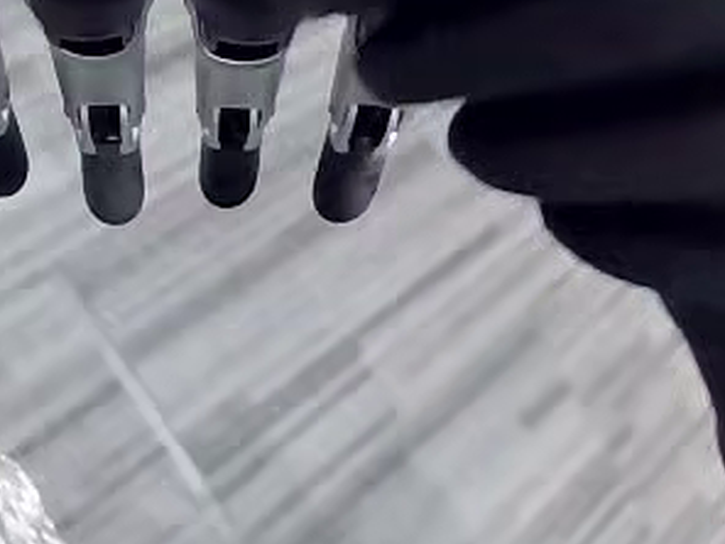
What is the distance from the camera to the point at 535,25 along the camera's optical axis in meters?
0.085

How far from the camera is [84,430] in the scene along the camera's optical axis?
561mm

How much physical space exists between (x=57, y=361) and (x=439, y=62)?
0.541 m

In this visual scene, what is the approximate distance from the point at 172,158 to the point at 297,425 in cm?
26.7

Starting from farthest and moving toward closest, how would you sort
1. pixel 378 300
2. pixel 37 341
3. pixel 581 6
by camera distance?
1. pixel 378 300
2. pixel 37 341
3. pixel 581 6

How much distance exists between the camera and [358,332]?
2.368 feet

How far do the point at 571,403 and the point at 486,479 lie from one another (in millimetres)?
150

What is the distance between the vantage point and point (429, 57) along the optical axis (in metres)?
0.092

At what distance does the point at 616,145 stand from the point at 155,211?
0.583 meters

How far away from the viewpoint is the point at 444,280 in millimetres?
795

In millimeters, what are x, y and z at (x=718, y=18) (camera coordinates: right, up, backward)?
(35, 25, -81)

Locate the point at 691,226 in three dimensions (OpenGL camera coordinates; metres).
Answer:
(0.040, 0.005, -0.100)

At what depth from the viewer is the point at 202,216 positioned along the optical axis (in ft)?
2.160

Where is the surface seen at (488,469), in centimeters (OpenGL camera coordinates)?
(12.7, -20.3, -77.2)

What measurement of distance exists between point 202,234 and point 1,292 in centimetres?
18.0

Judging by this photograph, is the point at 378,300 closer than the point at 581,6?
No

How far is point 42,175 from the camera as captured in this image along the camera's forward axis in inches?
23.20

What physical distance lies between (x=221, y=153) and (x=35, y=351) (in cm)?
46.0

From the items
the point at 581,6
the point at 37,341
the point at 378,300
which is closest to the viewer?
the point at 581,6

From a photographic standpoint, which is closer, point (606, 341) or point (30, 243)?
point (30, 243)

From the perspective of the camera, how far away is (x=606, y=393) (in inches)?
34.92

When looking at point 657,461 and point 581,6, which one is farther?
point 657,461

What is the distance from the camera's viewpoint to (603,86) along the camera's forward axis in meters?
0.091
